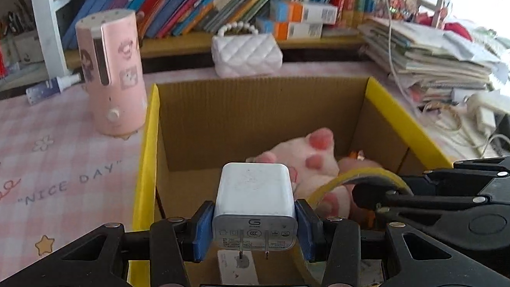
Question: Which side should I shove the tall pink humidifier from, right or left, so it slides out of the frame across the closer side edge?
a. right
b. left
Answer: a.

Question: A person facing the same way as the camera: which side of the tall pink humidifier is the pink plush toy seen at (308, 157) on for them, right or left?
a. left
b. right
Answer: b.

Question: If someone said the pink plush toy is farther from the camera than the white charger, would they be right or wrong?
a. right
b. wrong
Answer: a.

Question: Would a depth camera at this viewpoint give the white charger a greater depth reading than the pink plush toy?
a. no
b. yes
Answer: a.

